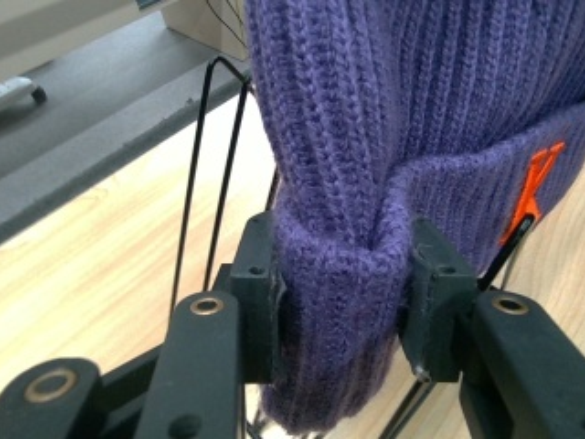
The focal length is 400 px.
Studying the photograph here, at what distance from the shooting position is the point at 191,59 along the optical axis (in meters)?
1.685

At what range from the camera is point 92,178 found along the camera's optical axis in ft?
4.191

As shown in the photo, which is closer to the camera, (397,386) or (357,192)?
(357,192)

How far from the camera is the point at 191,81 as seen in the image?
1.579 metres

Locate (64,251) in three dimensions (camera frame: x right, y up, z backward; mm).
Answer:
(-202, -28, -352)

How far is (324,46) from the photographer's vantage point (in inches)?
2.48

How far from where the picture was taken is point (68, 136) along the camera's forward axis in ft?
4.677

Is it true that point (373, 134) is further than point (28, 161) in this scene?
No

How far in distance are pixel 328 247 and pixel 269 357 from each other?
0.93 inches

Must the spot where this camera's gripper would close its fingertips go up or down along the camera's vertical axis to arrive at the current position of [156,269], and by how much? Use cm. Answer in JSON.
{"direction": "down", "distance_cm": 3.4}

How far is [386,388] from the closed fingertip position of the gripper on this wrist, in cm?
18.5

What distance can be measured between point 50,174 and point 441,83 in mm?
1476

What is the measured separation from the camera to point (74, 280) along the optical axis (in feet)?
1.087

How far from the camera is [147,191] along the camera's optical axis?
1.284 feet

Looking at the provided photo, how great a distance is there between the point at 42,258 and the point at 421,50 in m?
0.366

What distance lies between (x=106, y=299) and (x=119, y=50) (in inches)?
70.94

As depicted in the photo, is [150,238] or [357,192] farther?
[150,238]

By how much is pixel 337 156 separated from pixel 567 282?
303 mm

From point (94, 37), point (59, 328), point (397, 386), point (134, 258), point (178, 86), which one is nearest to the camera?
point (397, 386)

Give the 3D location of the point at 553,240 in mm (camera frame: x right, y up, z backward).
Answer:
(210, -17, -316)

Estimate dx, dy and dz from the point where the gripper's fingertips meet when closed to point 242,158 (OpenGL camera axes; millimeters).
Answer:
(-62, 71, -297)

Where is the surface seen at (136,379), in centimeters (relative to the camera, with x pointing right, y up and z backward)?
(-2.5, -2.6, -6.3)

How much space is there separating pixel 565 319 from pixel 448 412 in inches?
4.36

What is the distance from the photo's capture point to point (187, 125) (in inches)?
55.46

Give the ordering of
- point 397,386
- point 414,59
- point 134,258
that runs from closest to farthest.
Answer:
point 414,59 < point 397,386 < point 134,258

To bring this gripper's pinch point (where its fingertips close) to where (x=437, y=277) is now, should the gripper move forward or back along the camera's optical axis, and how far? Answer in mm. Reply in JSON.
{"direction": "back", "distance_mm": 46}

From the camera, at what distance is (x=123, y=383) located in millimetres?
62
